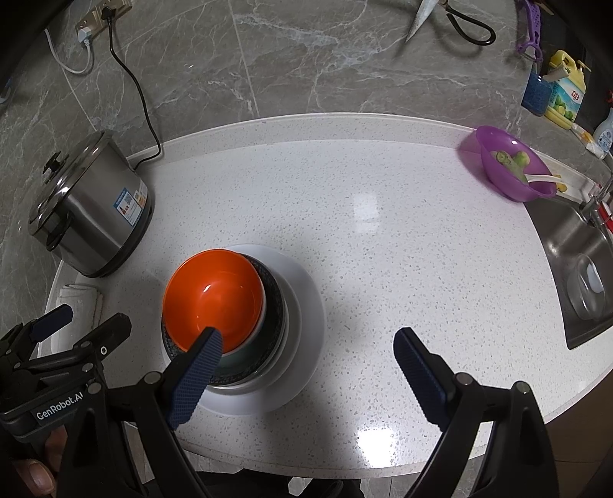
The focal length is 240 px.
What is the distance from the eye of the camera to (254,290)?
0.791ft

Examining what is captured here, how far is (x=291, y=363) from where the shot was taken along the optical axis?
0.783 ft

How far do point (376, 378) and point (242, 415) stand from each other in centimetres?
15.8

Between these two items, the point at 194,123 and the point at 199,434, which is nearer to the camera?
the point at 199,434

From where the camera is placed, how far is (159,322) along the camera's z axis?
29.3cm

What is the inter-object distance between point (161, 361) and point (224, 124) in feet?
1.54

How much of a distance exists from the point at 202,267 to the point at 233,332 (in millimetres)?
81

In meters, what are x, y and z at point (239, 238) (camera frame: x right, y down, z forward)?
(-0.101, -0.035, 0.346)

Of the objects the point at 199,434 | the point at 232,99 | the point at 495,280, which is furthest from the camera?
the point at 232,99

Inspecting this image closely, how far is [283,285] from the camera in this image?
265 mm

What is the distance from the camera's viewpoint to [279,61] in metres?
0.30

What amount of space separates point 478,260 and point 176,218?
519 millimetres

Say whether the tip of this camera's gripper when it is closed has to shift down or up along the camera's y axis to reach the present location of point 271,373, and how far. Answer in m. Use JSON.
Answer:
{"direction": "down", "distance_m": 0.080}

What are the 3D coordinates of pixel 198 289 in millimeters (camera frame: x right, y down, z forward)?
(-127, 34, 255)

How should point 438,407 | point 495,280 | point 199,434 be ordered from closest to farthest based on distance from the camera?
1. point 438,407
2. point 199,434
3. point 495,280

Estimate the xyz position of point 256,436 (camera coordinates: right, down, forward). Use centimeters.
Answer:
(-5.7, 20.9, 21.5)

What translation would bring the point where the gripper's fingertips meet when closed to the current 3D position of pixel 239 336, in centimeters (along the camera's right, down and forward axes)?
(-6.6, 3.9, 8.9)

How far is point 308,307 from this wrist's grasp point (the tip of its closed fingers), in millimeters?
147

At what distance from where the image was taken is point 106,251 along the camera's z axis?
301 millimetres

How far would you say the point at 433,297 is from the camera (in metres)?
0.26

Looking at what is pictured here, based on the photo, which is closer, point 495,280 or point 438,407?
point 438,407

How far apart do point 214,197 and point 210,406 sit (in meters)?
0.35

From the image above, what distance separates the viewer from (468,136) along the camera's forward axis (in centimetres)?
36.6

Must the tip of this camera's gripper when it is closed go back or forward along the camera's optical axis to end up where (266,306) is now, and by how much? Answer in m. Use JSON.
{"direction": "forward", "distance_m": 0.097}

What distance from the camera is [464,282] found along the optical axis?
26.5 centimetres

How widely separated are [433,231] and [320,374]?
0.830 feet
